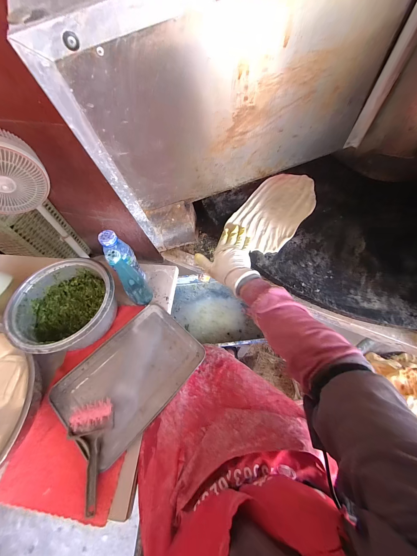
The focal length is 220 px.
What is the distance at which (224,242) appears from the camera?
0.515 meters

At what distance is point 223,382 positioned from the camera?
0.579 metres

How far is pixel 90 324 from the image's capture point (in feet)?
1.638

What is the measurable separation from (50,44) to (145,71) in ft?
0.313

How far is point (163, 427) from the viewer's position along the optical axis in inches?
18.72

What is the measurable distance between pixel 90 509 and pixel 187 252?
1.959 feet

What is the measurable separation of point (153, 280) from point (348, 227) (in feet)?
1.870

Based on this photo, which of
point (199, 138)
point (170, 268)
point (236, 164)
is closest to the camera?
point (199, 138)

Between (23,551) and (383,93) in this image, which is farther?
(23,551)

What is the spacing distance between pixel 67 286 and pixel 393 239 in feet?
2.857

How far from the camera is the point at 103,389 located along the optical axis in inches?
21.95

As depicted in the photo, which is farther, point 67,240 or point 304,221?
point 67,240

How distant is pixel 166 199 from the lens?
18.07 inches

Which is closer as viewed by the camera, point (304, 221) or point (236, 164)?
point (236, 164)

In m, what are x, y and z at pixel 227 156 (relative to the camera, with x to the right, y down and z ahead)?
(0.037, -0.230, 0.408)

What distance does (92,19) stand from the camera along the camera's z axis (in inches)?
8.29

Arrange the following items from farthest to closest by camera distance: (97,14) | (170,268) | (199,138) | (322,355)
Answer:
1. (170,268)
2. (199,138)
3. (322,355)
4. (97,14)

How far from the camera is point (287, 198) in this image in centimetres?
57.3

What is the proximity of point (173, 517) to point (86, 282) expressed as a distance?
1.833 feet

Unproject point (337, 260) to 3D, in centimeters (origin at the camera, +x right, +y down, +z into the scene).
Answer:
(30.7, -4.2, 51.2)

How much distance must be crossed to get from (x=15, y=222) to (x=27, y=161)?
518 millimetres

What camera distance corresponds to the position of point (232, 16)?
0.246m

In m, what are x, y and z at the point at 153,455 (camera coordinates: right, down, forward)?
(-0.116, 0.371, 0.451)
